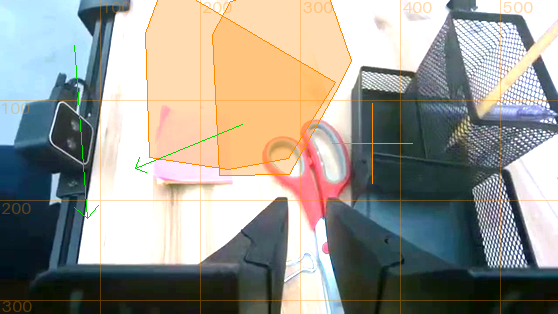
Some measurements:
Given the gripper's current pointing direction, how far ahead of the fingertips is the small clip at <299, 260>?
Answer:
8.3 cm
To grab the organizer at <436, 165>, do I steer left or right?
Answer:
right
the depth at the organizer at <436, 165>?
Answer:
21.6 cm
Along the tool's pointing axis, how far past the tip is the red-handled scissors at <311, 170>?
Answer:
14.3 cm
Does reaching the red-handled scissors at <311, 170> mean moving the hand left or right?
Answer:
right
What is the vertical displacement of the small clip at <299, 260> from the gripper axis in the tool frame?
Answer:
down: 9.7 cm
